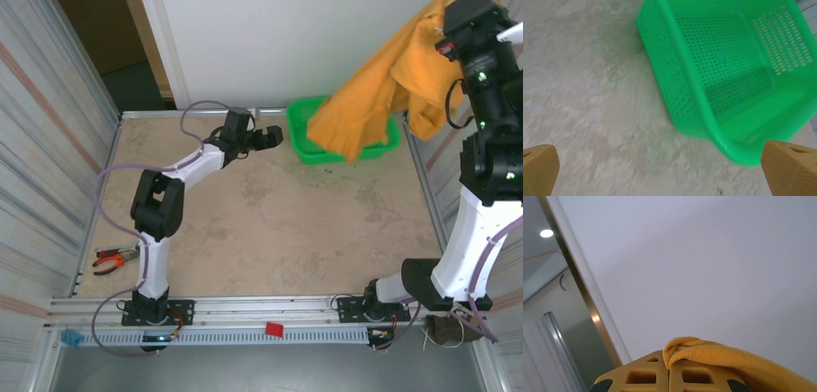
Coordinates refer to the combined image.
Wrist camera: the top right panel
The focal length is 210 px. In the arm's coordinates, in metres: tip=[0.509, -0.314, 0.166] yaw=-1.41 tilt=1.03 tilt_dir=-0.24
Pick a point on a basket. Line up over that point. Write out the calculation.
Basket: at (658, 51)
Going straight down, the gripper lands at: (580, 163)
Error right in the picture ≈ 0.063 m
Error up in the picture ≈ 0.129 m
Picture right, in the arm's axes = (cos(yaw), sin(yaw)) = (cos(-1.41), sin(-1.41)) = (0.160, -0.987)
Picture up, in the arm's axes = (-sin(yaw), cos(yaw)) = (0.987, 0.160)
Move = error right × picture right + error up × picture up = 0.063 × (0.160, -0.987) + 0.129 × (0.987, 0.160) = (0.137, -0.042) m
Goal = tip + move = (0.509, -0.314) + (0.137, -0.042) = (0.646, -0.356) m
Length of the move = √(0.137² + (-0.042)²) = 0.143 m
Already lined up (within 0.02 m)? 0.143 ≥ 0.02, so no
